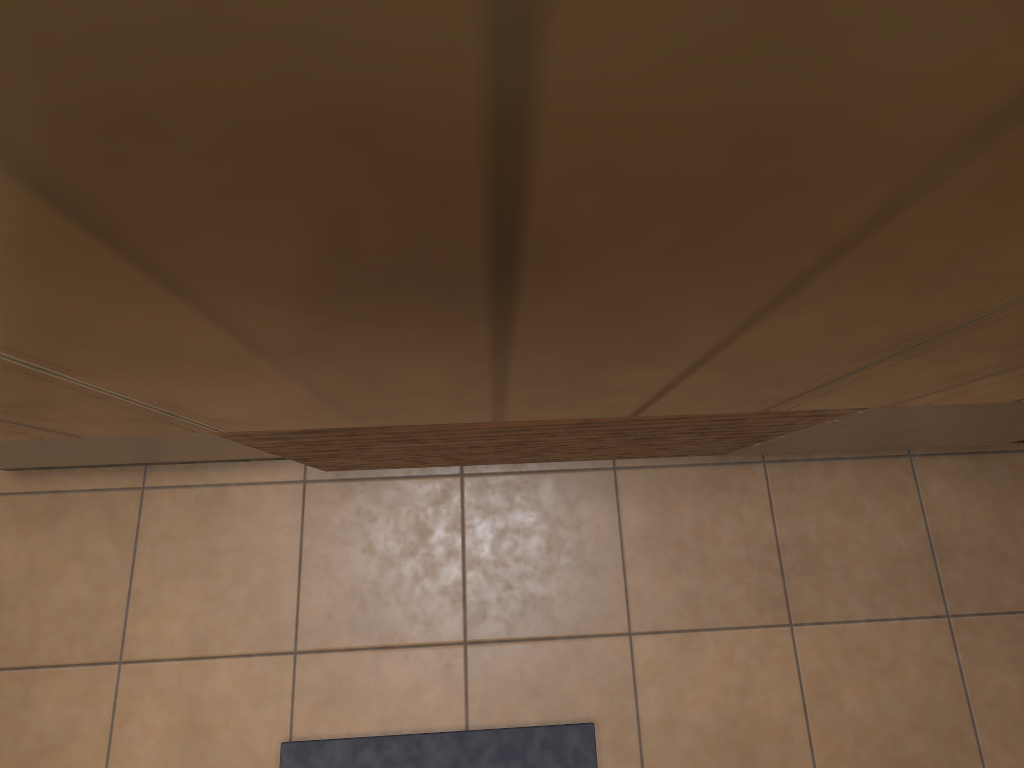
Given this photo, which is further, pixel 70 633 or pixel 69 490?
pixel 69 490

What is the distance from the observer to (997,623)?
1389 mm

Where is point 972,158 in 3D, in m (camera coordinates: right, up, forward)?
(0.135, 0.066, 0.156)

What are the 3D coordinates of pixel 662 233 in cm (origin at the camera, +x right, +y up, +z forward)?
(5.3, 5.3, 18.9)

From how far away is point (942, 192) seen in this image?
172mm

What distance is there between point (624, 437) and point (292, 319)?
87.6 cm

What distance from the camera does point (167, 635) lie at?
1317 millimetres

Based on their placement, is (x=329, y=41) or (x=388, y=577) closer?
(x=329, y=41)

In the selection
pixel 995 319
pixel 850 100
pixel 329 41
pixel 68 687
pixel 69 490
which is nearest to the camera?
pixel 329 41

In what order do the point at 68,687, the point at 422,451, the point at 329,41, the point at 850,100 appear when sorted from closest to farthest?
1. the point at 329,41
2. the point at 850,100
3. the point at 422,451
4. the point at 68,687

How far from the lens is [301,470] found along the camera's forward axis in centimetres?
143.1

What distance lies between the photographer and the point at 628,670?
4.366 ft

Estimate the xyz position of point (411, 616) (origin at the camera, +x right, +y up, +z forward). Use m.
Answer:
(-0.255, -0.589, 1.346)

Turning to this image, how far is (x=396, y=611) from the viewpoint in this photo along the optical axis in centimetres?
134.8

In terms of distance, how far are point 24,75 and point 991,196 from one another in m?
0.27

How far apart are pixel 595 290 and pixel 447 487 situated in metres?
1.26

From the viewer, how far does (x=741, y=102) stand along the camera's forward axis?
13.1cm

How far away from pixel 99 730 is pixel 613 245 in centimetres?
170.9

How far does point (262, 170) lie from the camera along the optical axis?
0.482 ft

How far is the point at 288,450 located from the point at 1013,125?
1059mm

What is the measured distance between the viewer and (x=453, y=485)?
1.43 metres

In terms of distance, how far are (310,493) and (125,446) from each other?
17.14 inches

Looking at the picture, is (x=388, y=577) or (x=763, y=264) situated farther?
(x=388, y=577)
